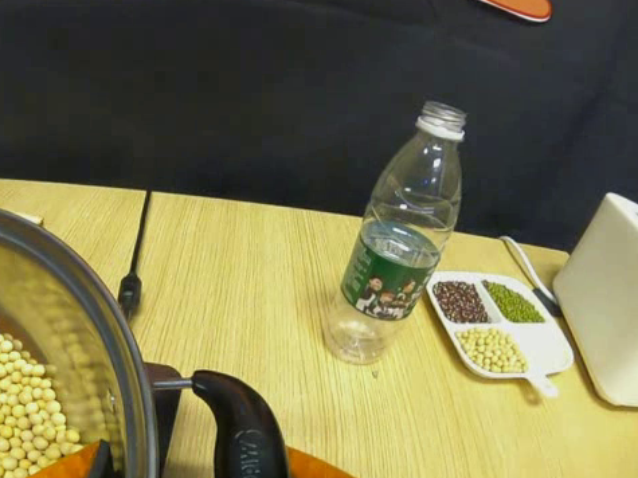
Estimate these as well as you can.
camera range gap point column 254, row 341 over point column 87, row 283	0.213 meters
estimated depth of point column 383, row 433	0.301 meters
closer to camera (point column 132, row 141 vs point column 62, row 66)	point column 62, row 66
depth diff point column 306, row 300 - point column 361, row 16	-0.083 meters
